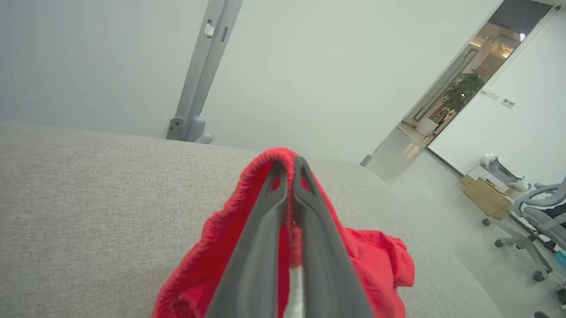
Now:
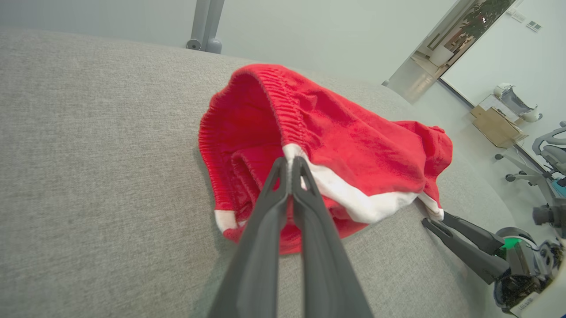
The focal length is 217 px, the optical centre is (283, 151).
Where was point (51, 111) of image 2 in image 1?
out of view
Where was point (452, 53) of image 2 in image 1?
[436, 124]
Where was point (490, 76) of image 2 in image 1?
[475, 146]
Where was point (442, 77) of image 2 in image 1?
[429, 146]
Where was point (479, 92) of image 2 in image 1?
[466, 161]
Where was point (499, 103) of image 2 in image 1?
[487, 172]
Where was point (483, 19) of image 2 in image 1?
[462, 95]
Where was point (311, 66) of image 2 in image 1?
[295, 140]
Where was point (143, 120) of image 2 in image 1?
[55, 241]
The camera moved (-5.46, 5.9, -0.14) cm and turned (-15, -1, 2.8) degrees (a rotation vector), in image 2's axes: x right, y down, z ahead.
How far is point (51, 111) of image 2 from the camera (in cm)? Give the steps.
Same point in image 1: out of view, so can't triangulate
Depth ≈ 14.4 cm
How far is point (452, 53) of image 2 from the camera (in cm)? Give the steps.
Same point in image 1: (436, 124)
Lens distortion: small
Without the rotation = (436, 124) rotated by (15, 1, -2.8) degrees = (451, 54)
Shift in x = 451 − 452 = -1 px, too small to triangulate
Depth ≈ 353.2 cm
